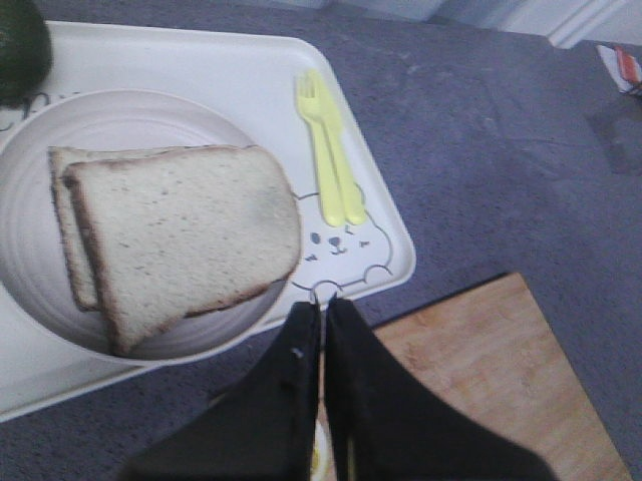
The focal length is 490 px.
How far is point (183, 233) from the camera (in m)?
0.295
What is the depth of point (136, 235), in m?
0.279
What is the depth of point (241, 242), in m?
0.317
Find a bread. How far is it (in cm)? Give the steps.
Location: (191, 230)
Edges: (90, 261), (295, 203)
Span in pixels = sqrt((295 - 90)^2 + (261 - 203)^2) = 213 px
Real span ≈ 13.7 cm
Depth = focal length * real span / span in pixels = 490 * 13.7 / 213 = 31.5 cm
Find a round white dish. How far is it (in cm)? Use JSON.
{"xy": [107, 119], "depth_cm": 35.7}
